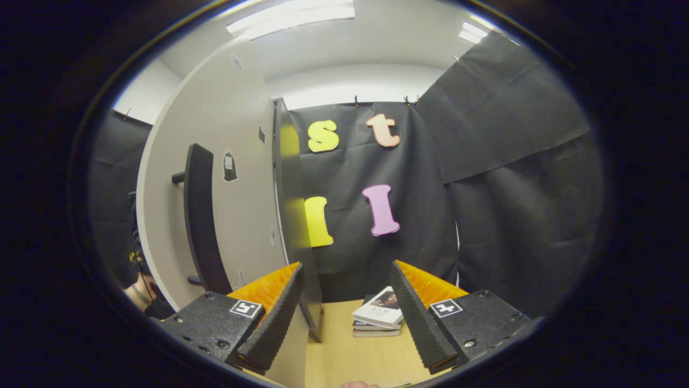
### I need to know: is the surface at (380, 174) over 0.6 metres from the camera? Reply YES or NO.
YES

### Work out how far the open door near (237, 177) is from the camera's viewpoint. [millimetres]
Roughly 219 millimetres from the viewpoint.

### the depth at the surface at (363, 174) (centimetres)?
Approximately 91.1 centimetres.

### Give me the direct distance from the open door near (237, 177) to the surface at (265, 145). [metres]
Best guess: 0.179 metres.

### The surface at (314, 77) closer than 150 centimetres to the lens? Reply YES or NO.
YES

